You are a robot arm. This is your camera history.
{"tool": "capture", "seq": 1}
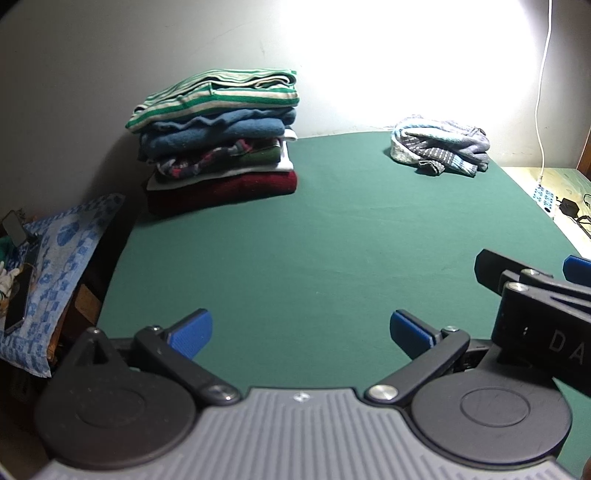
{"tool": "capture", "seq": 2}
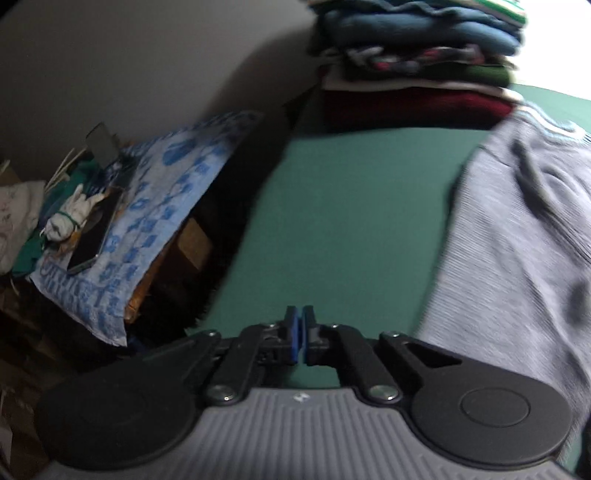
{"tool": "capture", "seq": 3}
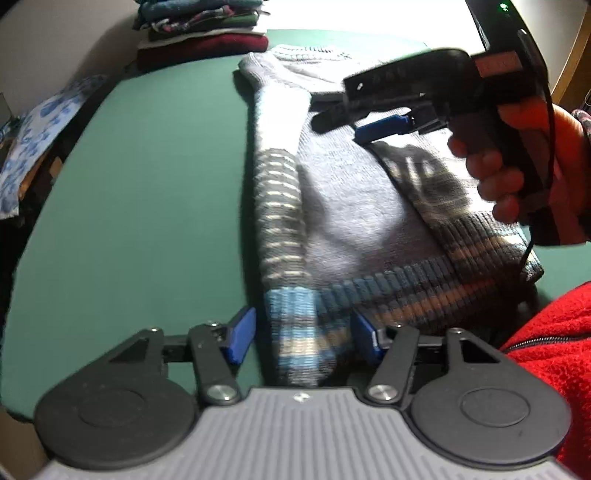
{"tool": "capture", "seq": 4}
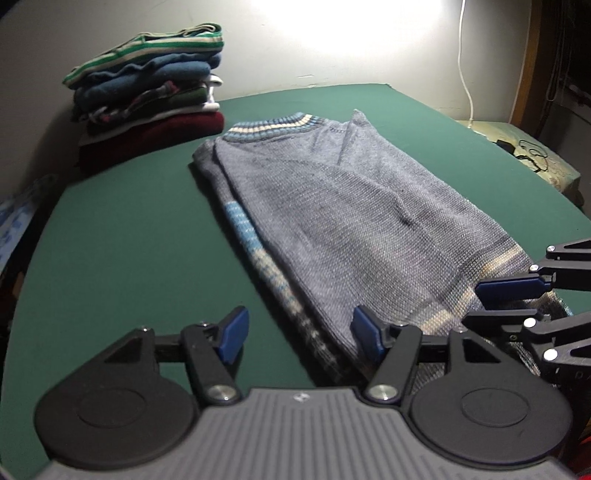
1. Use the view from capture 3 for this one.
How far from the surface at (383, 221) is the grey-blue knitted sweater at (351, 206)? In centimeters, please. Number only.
2.7
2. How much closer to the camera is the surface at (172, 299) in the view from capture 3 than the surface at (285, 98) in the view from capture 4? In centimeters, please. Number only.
39.0
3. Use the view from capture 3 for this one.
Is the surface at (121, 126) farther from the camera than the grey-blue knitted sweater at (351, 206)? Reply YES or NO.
YES
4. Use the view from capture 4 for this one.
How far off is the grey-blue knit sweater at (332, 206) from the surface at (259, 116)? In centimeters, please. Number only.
33.4
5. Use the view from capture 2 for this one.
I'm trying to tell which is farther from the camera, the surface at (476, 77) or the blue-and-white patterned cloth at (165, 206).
blue-and-white patterned cloth at (165, 206)
